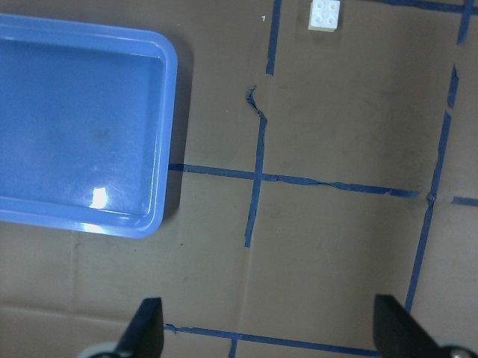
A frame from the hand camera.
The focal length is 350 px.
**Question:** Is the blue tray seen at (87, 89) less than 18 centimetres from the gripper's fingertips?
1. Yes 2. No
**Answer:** 2

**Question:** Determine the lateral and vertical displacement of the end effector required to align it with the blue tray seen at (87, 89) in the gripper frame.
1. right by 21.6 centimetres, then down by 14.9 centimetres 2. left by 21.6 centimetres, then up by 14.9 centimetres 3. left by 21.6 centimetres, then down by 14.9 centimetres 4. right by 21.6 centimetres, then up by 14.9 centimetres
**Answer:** 2

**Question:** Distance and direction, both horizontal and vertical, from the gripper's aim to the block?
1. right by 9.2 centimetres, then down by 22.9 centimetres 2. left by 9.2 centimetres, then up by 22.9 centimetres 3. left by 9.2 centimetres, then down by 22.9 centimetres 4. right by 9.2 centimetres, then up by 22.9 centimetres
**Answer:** 4

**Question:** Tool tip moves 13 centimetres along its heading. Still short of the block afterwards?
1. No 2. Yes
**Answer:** 2

